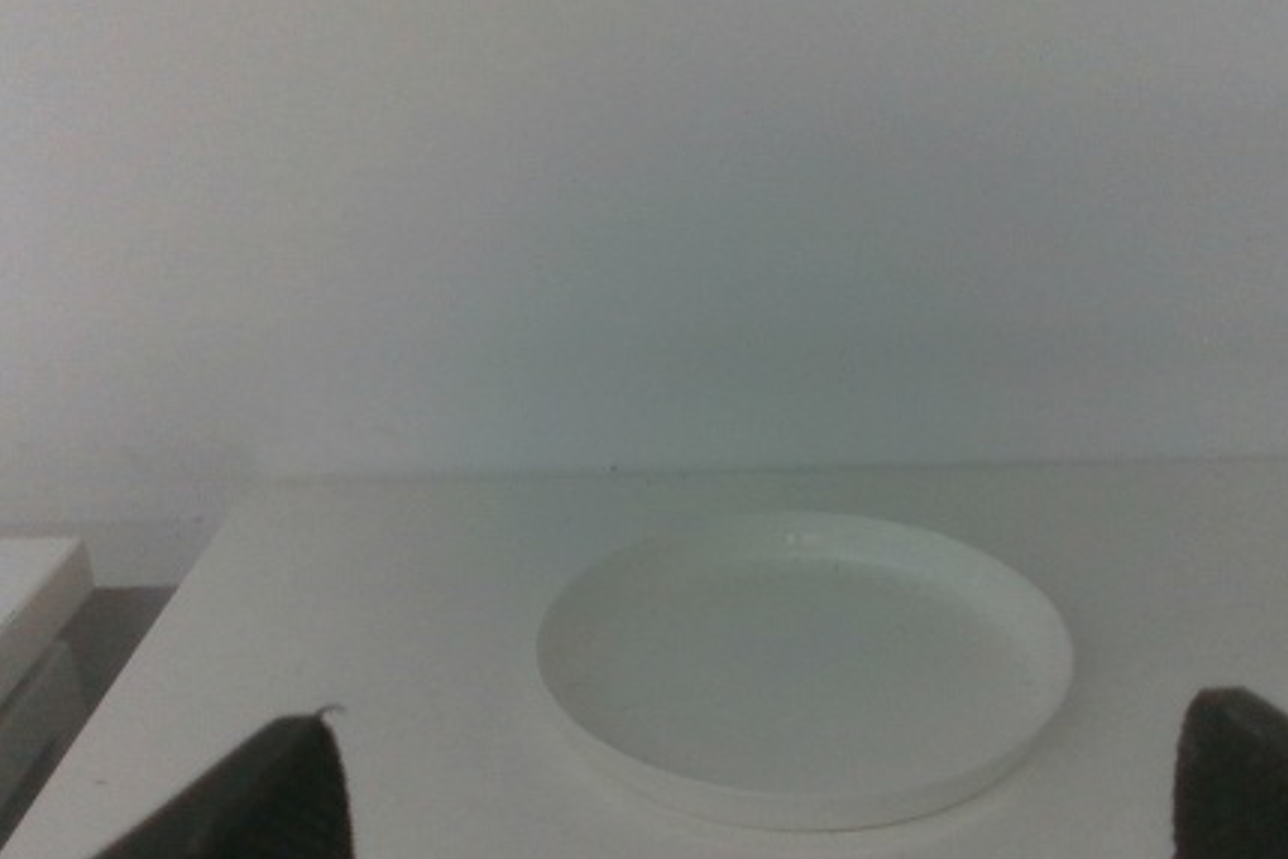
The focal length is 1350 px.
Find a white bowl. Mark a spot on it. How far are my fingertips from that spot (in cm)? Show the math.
Where the fingertips would meet: pixel (776, 787), depth: about 11.9 cm
White bowl: pixel (804, 662), depth: about 48.1 cm
Ahead = object depth - fingertip depth = 48.1 - 11.9 = 36.2 cm
Right of the fingertips: about 2.1 cm
Down from the fingertips: about 4.3 cm
Total distance = sqrt(ahead^2 + right^2 + down^2) = sqrt(36.2^2 + 2.1^2 + 4.3^2) = 36.5 cm
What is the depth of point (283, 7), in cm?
55.7
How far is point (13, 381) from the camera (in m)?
0.618
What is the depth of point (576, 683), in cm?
46.7
